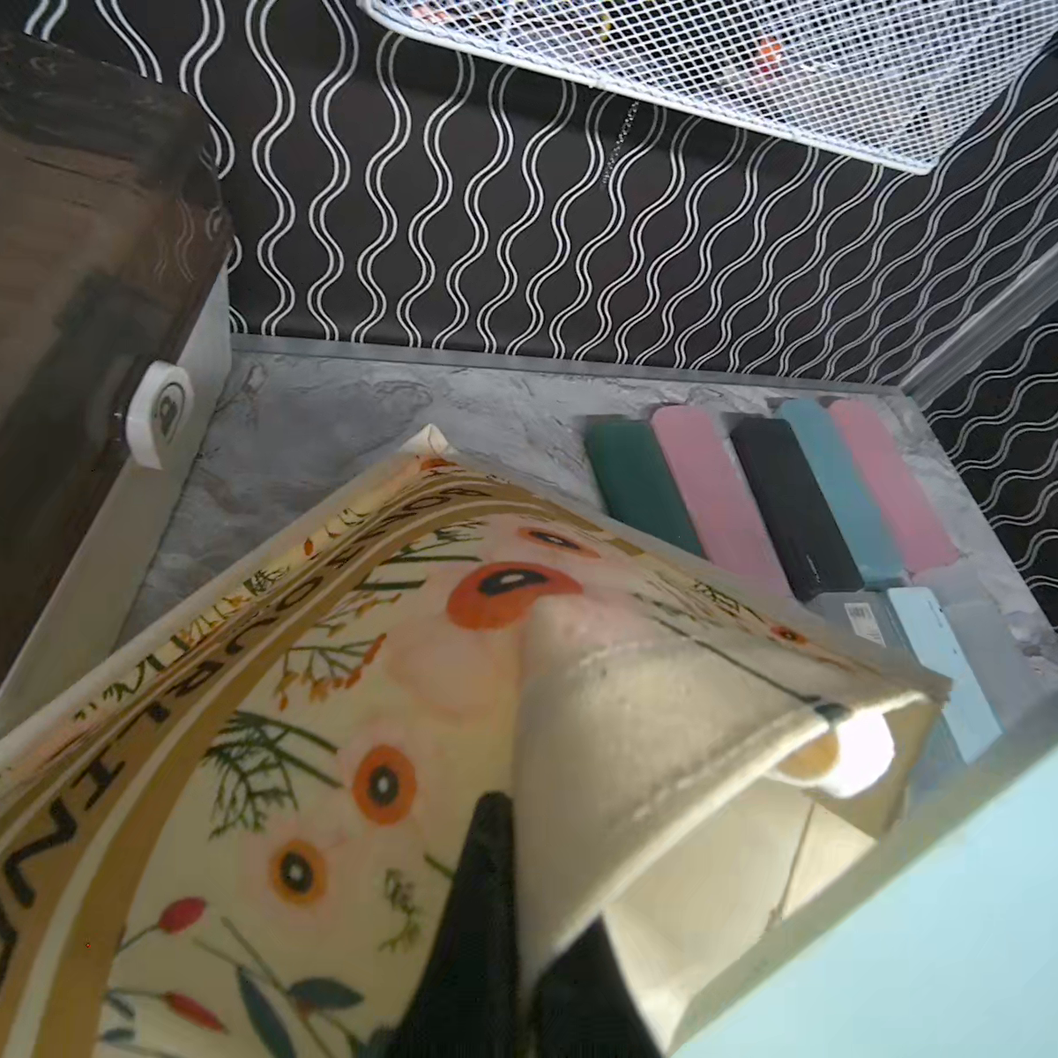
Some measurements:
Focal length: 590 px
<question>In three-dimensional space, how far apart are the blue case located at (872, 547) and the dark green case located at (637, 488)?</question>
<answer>27.5 centimetres.</answer>
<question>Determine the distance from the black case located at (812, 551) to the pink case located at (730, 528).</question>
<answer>9.0 centimetres.</answer>
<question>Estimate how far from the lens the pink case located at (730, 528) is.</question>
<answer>60.2 centimetres.</answer>
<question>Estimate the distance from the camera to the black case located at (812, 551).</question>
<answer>60.8 centimetres.</answer>
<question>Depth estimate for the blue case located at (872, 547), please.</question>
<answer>63.9 centimetres.</answer>
